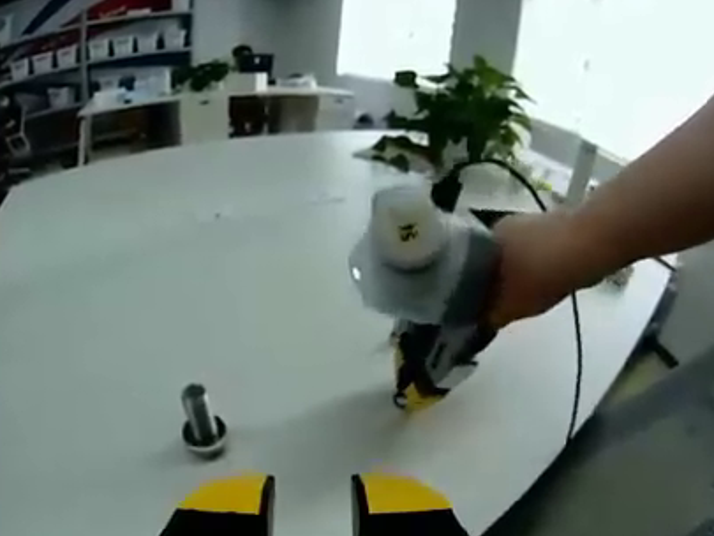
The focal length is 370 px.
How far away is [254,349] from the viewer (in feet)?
1.17

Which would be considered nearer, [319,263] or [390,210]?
[390,210]

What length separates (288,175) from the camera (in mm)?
832

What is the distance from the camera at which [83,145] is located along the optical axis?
7.747 ft

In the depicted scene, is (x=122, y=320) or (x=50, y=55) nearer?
(x=122, y=320)

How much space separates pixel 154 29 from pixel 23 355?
5196 millimetres

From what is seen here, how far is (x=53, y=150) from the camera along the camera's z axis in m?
3.42

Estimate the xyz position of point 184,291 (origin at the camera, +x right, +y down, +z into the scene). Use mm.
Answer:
(-209, 26, 419)

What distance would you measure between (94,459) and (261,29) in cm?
554.1

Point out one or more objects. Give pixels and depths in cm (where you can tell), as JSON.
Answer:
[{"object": "white table", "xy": [161, 268], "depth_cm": 45.5}, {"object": "potted plant", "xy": [469, 110], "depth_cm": 88.8}, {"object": "black cable", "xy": [575, 312]}, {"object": "short threaded stud", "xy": [201, 418], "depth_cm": 23.2}]

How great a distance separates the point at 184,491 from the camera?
21.8 centimetres

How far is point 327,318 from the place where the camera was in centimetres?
41.6

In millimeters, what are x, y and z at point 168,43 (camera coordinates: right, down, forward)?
(-2332, -3087, 3837)

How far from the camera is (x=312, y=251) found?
21.39 inches

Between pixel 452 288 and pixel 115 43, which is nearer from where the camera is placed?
pixel 452 288

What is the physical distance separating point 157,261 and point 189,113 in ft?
8.43

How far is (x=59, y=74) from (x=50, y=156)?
115.2 cm

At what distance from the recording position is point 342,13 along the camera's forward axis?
3.63 metres
